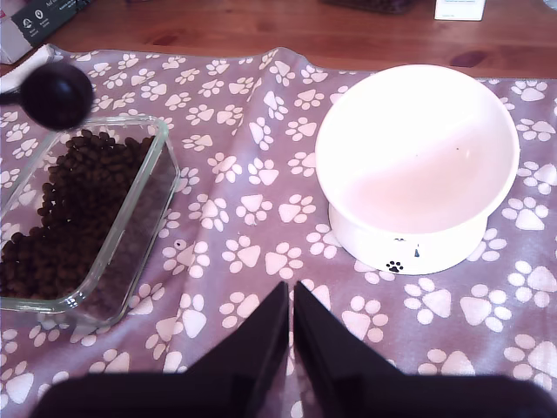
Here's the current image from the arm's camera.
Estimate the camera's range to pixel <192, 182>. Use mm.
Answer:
382 millimetres from the camera.
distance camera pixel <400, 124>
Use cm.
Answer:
Around 30.1 centimetres.
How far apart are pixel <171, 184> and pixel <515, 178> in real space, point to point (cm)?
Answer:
That's roughly 29.6 centimetres.
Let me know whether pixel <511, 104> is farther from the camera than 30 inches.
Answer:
Nope
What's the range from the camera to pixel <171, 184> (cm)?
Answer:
Roughly 36.8 centimetres from the viewpoint.
